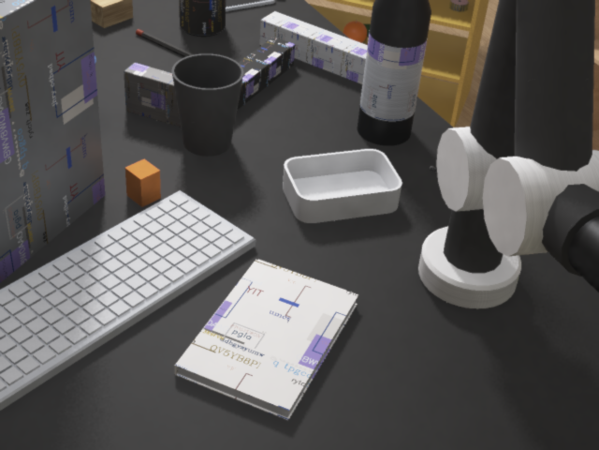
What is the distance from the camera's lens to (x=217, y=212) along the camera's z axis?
1.135 meters

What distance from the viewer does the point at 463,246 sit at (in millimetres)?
1009

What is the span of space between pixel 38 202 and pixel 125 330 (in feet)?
0.593

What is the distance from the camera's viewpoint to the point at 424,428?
0.896m

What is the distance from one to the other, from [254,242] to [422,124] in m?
0.373

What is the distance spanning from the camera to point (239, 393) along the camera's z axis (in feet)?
2.964

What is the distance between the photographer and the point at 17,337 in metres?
0.928

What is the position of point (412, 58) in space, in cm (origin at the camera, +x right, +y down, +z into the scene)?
(14.6, -21.4, 119.6)

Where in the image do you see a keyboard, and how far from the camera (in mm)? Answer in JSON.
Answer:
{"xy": [108, 288], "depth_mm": 995}

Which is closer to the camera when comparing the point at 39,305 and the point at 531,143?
the point at 531,143

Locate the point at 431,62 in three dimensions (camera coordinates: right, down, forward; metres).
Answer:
(0.386, -0.473, 2.700)

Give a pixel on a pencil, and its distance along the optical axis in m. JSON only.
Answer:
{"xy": [163, 43], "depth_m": 1.442}

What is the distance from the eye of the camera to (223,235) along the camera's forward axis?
1.078 m

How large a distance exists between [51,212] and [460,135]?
0.465 metres

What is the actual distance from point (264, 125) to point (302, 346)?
437 millimetres

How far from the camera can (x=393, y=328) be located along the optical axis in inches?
39.35

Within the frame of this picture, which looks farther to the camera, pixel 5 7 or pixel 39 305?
pixel 39 305

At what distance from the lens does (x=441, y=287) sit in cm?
102.7
